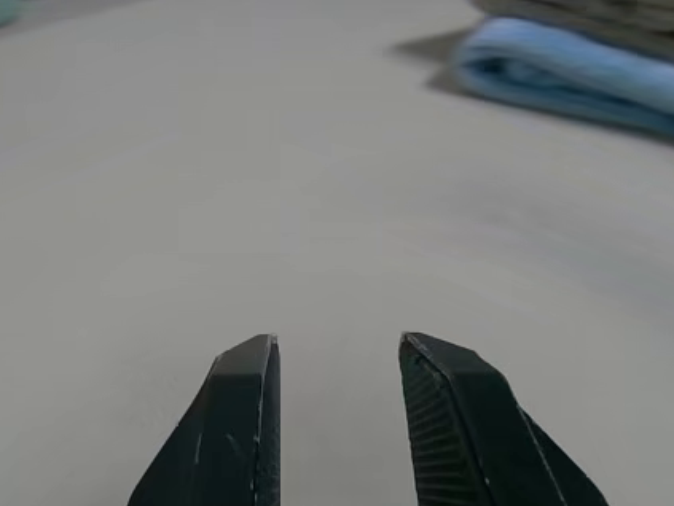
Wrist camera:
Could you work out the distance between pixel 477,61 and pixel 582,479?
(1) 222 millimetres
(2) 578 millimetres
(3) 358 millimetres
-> 3
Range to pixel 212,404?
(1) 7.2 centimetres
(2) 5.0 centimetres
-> 1
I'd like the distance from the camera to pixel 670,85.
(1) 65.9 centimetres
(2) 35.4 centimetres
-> 2
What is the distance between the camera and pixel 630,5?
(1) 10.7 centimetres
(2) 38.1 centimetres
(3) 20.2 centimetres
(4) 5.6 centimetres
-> 2
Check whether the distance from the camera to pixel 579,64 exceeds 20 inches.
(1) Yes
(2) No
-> 2
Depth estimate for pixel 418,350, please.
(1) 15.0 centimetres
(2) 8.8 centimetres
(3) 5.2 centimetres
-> 2
